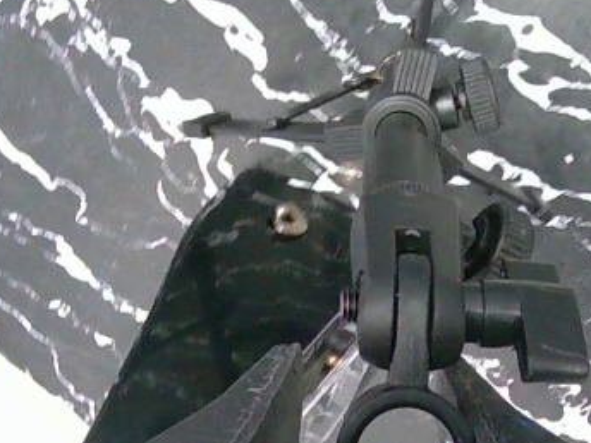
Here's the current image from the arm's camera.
Measured from the camera, the empty black tripod stand at (404, 191) is 16.0 centimetres away.
The camera sees pixel (47, 291) at a depth of 43.1 centimetres.
In this image, the depth of pixel (390, 323) is roughly 13.3 centimetres.
Relative to the camera, pixel (368, 325) sits at a depth of 13.4 centimetres.
When pixel (189, 440) and pixel (184, 151) are compared by distance to the camera, the closer is pixel (189, 440).
The camera sees pixel (335, 4) at a depth of 29.7 centimetres.
In camera coordinates, pixel (249, 215) has a depth of 33.6 centimetres.
